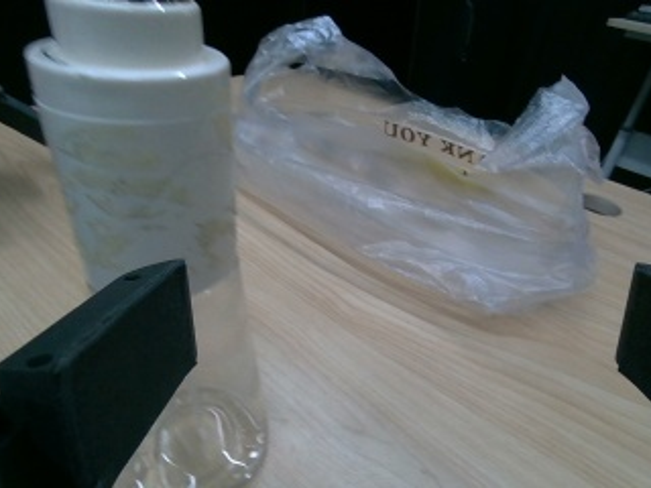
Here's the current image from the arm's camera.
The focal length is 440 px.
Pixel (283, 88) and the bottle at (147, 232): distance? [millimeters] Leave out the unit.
387
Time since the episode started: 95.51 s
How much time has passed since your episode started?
95.51 s have passed since the episode started.
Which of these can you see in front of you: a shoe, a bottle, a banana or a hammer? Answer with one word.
Bottle
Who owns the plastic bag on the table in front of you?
I can't tell who owns the bag from what I can see.
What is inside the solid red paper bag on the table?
The bag on the table isn't red paper; it's clear, see-through plastic.
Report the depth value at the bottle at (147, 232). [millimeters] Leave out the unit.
115
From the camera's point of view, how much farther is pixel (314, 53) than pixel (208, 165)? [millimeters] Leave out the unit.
270
